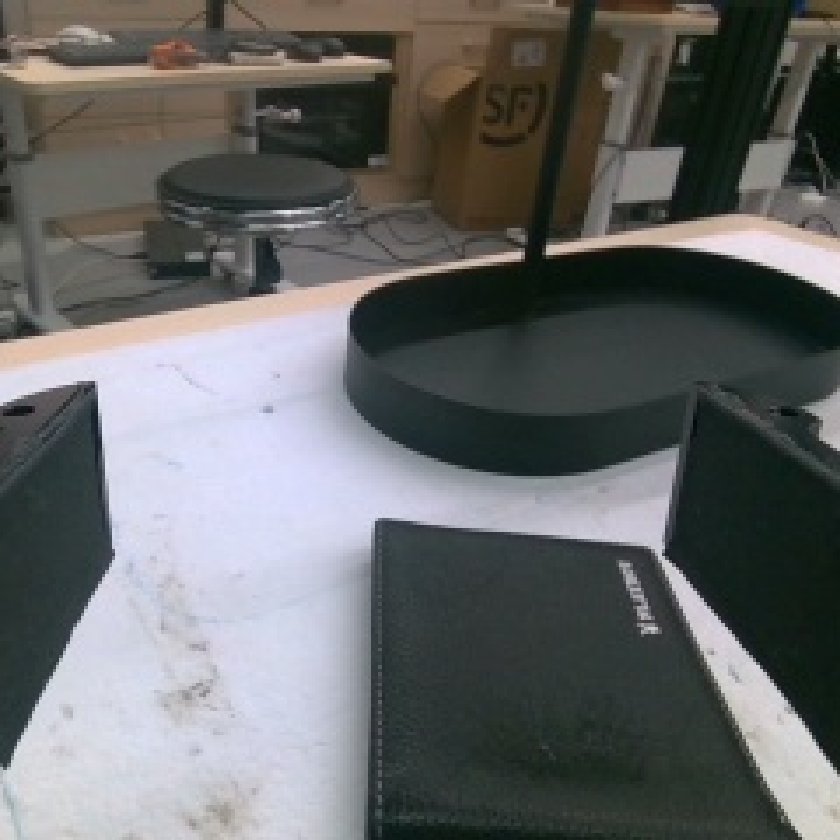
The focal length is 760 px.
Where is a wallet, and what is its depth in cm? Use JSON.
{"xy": [537, 694], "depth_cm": 20.4}
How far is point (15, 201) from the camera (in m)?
1.695
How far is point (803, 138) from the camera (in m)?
3.424
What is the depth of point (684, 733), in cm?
19.6
